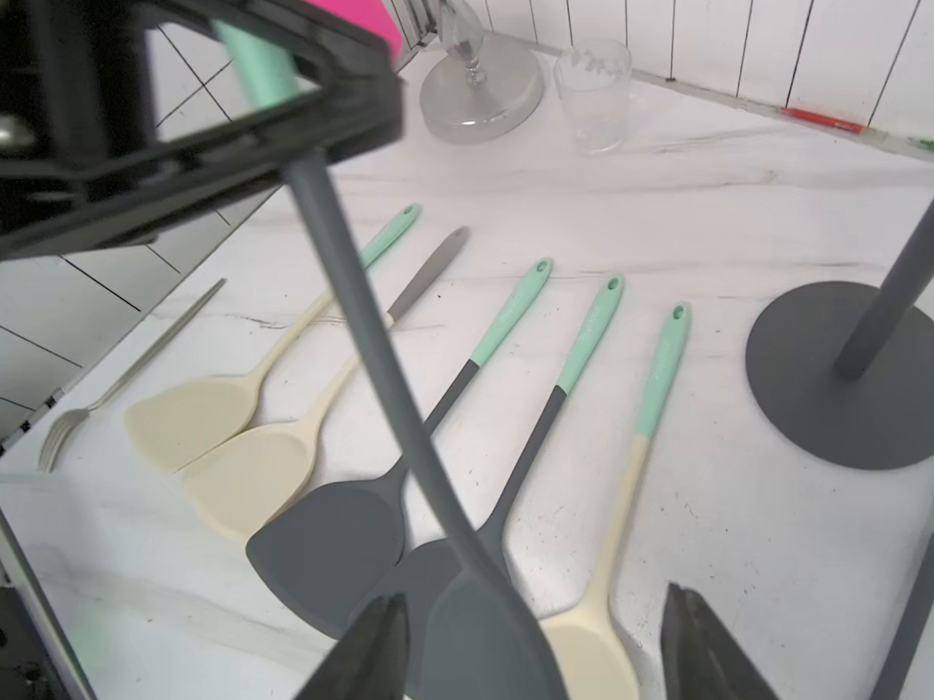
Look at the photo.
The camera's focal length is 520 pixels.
By how much, and which way, is the mint handle at (537, 276) off to the side of the gripper? Measure in metres.
Answer:
0.003 to the right
Align with the mint-green handle at (609, 296): left or right?
Answer:
right
How far ahead, along the approach direction, is the mint handle at (537, 276) from the gripper fingers? Measure in metres.
Answer:
0.374
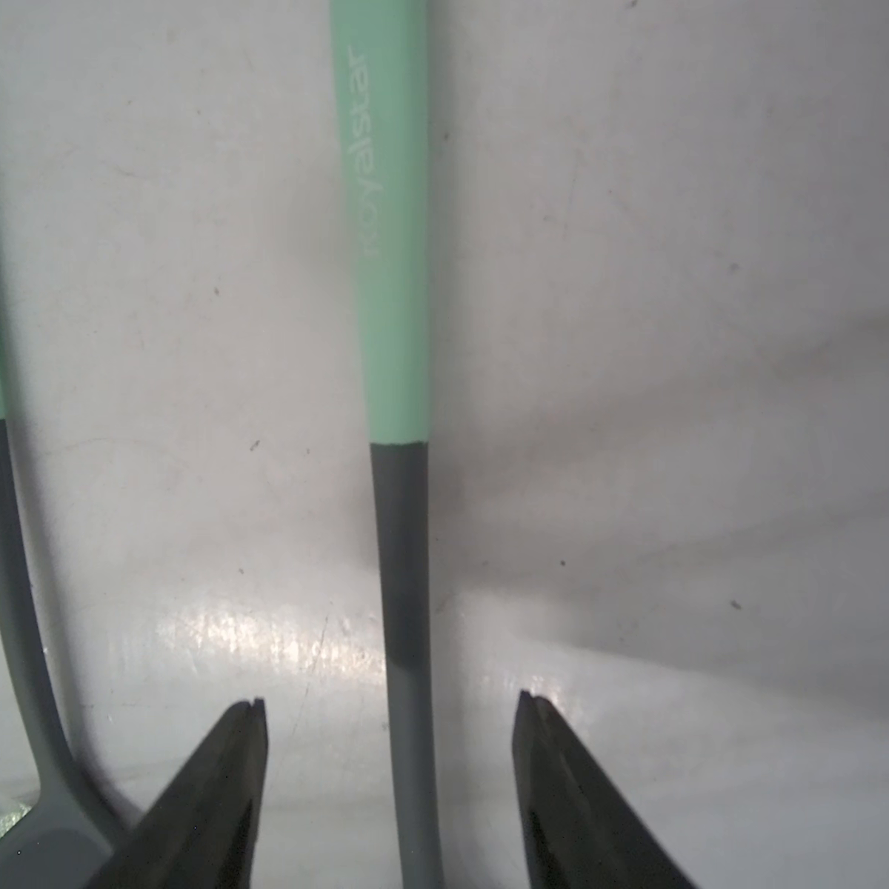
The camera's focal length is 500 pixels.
By how much, and which way, is the mint-handled spatula at (56, 847) off to the side of the gripper? Measure in metres.
Answer:
0.109 to the left
How far ahead, along the approach direction, is the mint-green handle at (393, 78) from the gripper fingers? Measure in metres.
Answer:
0.047
